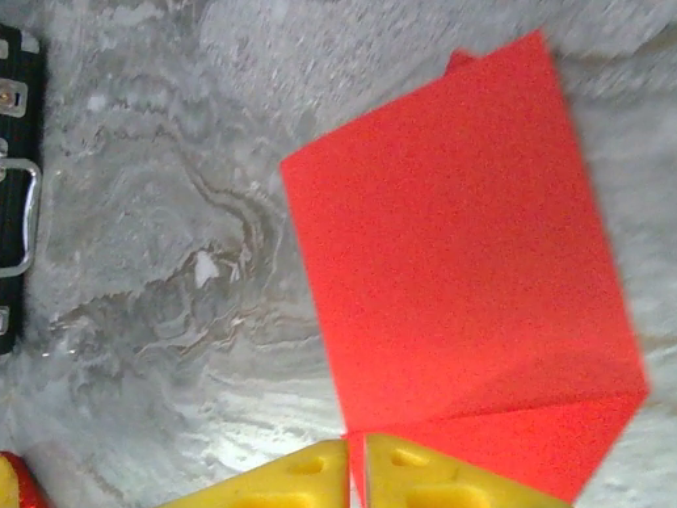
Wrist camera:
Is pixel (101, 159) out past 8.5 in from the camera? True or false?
True
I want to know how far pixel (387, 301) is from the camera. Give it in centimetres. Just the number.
17.9
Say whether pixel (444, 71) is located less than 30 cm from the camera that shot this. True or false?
True
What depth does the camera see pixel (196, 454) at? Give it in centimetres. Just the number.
27.2
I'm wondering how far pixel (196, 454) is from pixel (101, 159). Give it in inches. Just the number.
8.3
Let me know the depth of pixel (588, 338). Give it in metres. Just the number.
0.132
